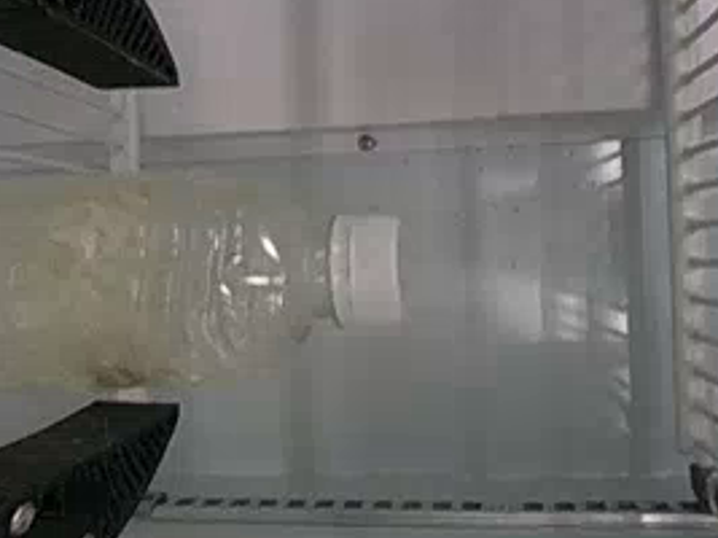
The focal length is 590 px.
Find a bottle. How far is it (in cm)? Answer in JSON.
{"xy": [92, 283], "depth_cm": 15.0}
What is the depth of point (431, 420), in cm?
31.7
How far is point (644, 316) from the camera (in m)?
0.307
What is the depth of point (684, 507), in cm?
25.9
